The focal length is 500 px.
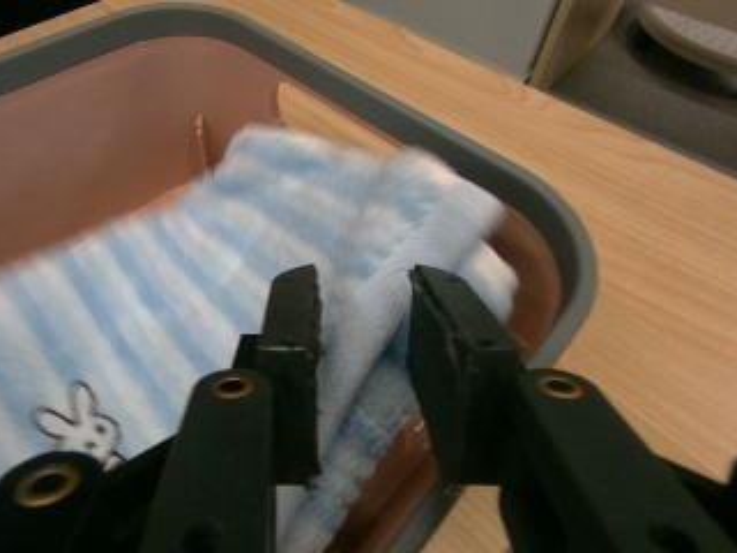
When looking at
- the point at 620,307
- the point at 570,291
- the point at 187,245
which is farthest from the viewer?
the point at 620,307

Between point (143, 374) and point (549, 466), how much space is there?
148 millimetres

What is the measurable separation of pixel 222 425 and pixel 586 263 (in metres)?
0.101

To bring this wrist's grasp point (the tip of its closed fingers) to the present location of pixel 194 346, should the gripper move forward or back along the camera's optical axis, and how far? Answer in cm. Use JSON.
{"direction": "forward", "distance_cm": 6.2}

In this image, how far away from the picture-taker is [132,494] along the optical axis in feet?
0.193

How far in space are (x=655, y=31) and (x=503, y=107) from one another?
150.7 cm

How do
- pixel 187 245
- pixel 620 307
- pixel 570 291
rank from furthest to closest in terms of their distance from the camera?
pixel 620 307, pixel 187 245, pixel 570 291

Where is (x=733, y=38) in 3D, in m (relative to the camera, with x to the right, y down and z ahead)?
(0.978, -0.643, 1.441)

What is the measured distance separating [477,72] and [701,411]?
0.242m

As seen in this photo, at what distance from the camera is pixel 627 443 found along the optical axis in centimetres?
6.0

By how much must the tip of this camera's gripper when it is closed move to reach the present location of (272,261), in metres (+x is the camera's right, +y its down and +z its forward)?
(-0.034, -0.012, 0.071)

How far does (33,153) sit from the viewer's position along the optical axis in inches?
7.05

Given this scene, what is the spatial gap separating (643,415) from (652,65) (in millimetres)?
1656

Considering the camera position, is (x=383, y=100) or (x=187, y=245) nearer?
(x=383, y=100)

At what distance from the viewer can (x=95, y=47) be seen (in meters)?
0.177

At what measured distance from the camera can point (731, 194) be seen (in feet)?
0.963

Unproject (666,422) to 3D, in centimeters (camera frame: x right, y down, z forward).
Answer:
(11.5, 5.7, 20.4)

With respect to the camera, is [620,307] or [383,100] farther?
[620,307]

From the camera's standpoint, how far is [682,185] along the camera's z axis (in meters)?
0.295

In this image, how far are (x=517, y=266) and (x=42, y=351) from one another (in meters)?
0.162

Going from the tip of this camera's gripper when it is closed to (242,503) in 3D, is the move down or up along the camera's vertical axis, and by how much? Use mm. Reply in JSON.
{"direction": "down", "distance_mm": 16}

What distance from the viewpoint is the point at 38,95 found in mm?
169

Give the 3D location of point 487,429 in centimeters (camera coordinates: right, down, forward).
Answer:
(1.7, 2.3, 7.6)

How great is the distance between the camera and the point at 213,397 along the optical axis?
0.065 meters

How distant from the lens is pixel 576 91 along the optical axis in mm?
1425

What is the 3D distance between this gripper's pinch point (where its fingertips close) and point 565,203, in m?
0.066

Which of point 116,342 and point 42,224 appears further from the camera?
point 42,224
